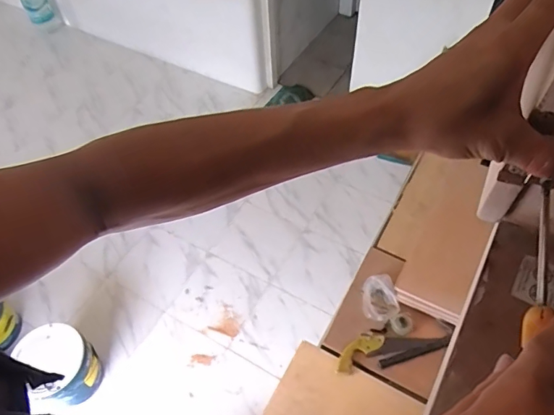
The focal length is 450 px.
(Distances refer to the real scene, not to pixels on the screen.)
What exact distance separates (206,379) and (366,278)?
2.956ft

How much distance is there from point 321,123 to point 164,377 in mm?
1828

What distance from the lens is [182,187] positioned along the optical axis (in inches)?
12.44

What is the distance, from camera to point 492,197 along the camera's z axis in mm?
344

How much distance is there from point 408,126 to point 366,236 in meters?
1.90

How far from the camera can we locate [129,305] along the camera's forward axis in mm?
2028

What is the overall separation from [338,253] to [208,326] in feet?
2.22

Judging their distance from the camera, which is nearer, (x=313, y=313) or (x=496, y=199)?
(x=496, y=199)

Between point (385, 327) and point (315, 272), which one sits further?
point (315, 272)

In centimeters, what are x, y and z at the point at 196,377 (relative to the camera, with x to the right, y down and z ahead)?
(-33.1, 70.0, 185.8)

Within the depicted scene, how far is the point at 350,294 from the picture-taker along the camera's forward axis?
4.469 feet

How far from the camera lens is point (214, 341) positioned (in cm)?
191.7

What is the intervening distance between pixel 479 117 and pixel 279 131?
0.13 metres

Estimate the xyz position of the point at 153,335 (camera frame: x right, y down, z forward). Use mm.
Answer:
(-542, 566, 1984)

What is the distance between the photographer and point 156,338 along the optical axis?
1974mm

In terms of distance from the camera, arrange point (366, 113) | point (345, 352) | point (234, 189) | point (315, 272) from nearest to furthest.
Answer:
point (366, 113) → point (234, 189) → point (345, 352) → point (315, 272)

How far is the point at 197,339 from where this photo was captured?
1.94m

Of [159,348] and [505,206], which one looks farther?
[159,348]

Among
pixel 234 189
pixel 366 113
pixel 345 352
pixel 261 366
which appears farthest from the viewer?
pixel 261 366

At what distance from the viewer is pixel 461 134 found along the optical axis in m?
0.29

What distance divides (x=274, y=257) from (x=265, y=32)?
1267 millimetres

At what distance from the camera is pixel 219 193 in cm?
33.0

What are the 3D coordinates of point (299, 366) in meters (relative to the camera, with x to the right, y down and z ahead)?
(0.063, 0.446, 1.258)
